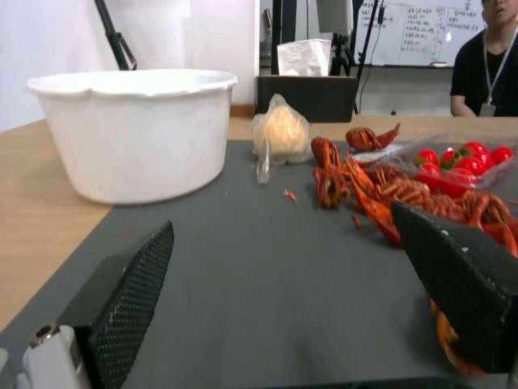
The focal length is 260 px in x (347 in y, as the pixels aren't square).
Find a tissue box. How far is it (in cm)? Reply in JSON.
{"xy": [324, 99], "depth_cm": 60.0}
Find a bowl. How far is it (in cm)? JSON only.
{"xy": [139, 135], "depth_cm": 24.2}
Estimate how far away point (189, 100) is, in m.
0.248
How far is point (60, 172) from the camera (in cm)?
35.1
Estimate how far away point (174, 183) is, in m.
0.280
